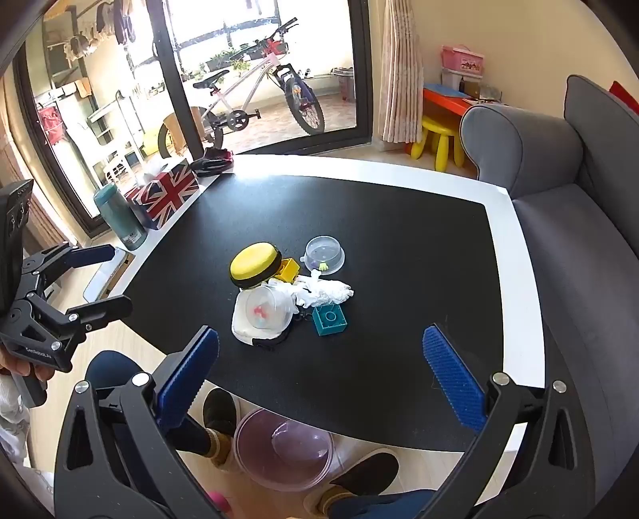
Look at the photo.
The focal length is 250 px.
Operator: Depth to the teal toy brick seen at (x=330, y=319), please. Measure in cm.
Robot: about 28.0 centimetres
Operator: Does the yellow brick seen at (x=288, y=270) sit beyond the 70 centimetres mark from the camera? Return a boolean.
Robot: false
Operator: Can you see whether the spot at pixel (x=151, y=136) or the spot at pixel (x=256, y=160) is farther from the camera?
Robot: the spot at pixel (x=151, y=136)
Operator: Estimate the distance between the camera and the black tabletop seen at (x=399, y=224). Measure in cm.
Robot: about 40.2 centimetres
Operator: Given 10 centimetres, is the spot at pixel (x=421, y=446) nearer the camera than that? Return a boolean.
Robot: false
Operator: Is the spot at pixel (x=212, y=212) in front of the spot at pixel (x=141, y=308), as seen from the camera? Return a boolean.
Robot: false
